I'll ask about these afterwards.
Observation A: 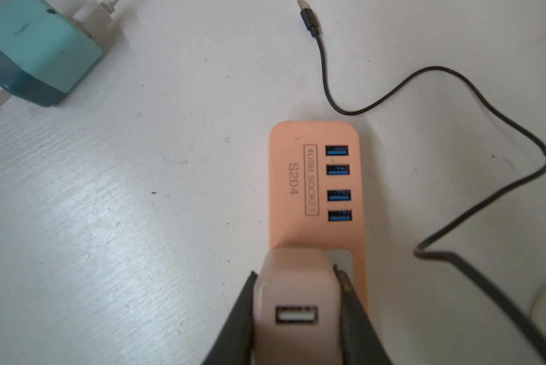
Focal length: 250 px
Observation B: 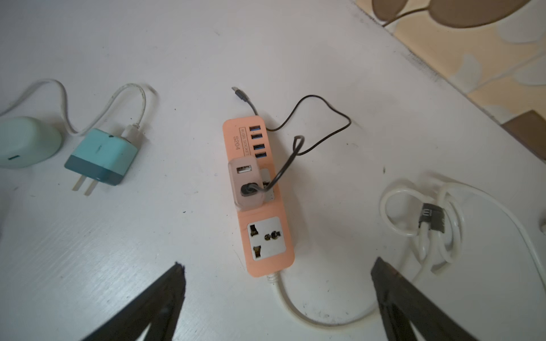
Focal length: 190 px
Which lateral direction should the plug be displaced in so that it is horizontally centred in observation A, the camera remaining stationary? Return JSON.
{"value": "right"}

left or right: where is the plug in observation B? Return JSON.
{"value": "left"}

